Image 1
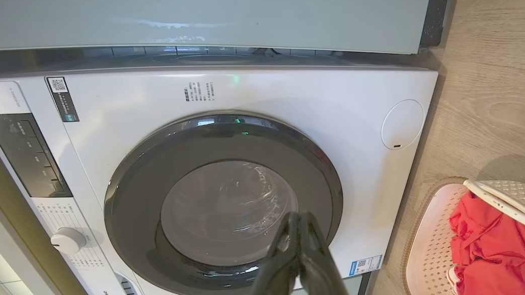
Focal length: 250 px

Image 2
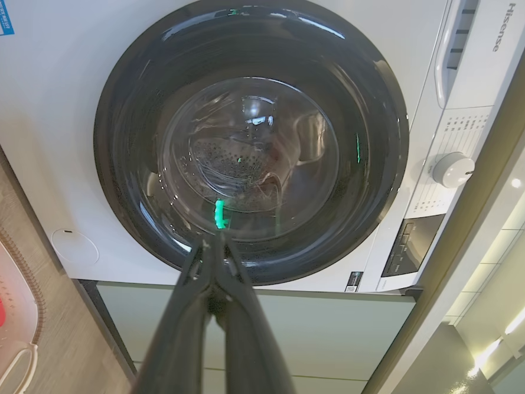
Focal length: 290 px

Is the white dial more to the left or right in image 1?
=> left
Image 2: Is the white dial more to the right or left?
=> right
